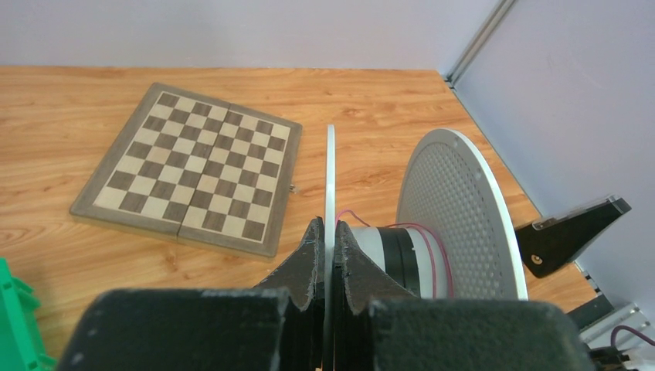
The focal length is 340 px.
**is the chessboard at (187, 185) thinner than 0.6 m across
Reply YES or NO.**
YES

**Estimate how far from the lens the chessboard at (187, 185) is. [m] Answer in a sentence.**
The chessboard at (187, 185) is at a depth of 0.520 m.

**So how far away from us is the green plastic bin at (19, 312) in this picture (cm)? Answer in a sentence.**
The depth of the green plastic bin at (19, 312) is 33.2 cm.

